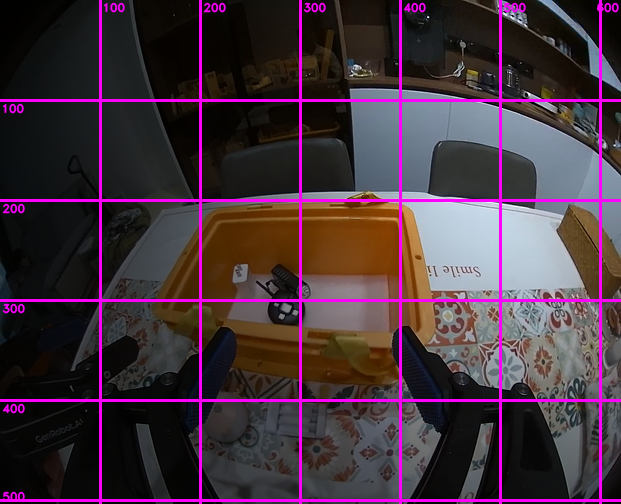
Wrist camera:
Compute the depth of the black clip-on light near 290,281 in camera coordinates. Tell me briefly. 365 mm, roughly.
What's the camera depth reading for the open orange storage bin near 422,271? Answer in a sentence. I'd estimate 219 mm.
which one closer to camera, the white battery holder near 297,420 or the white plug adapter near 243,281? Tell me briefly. Closer: the white battery holder
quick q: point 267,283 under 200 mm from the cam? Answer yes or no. no
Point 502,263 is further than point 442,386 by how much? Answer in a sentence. Point 502,263 sits 311 mm further back.
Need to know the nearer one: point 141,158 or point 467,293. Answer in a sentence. Point 467,293 is nearer.
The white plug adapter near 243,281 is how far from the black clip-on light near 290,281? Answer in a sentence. My estimate is 72 mm.
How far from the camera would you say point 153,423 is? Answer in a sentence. Point 153,423 sits about 51 mm away.
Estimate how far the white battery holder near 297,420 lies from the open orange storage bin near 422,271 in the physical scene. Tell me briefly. Around 233 mm.
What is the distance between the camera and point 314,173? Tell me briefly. 616 mm.
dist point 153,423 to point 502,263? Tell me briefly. Close to 550 mm.
